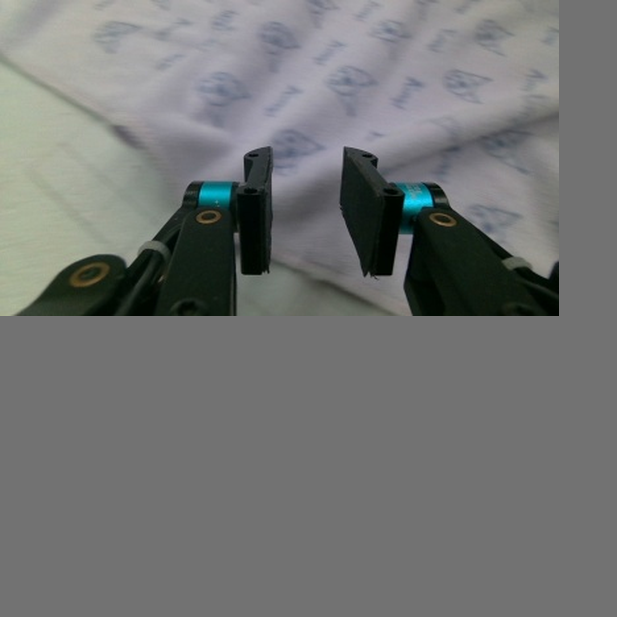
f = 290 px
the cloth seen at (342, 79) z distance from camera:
7.1 inches
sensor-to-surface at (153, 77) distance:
7.0 inches
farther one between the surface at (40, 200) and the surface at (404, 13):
the surface at (404, 13)
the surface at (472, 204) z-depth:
5.6 inches
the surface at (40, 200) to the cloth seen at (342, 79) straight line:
6.9 inches
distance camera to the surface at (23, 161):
5.8 inches
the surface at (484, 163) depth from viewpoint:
6.0 inches
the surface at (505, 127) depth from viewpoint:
6.5 inches
